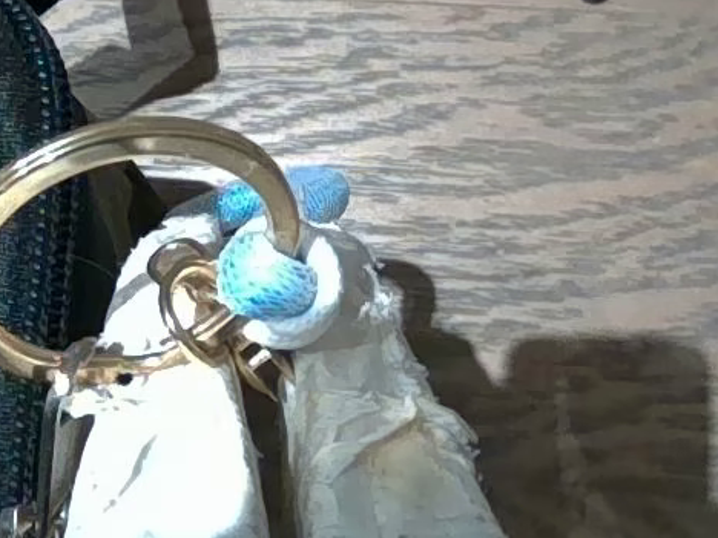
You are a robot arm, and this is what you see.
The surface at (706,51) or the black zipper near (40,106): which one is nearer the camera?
The black zipper near (40,106) is nearer the lens.
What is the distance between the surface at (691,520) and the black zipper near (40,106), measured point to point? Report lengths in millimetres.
Somewhere around 230 mm.
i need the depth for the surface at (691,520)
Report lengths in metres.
0.292 m.
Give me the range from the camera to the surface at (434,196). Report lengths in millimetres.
About 303 mm.
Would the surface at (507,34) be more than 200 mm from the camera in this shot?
Yes.
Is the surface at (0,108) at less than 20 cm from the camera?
Yes.
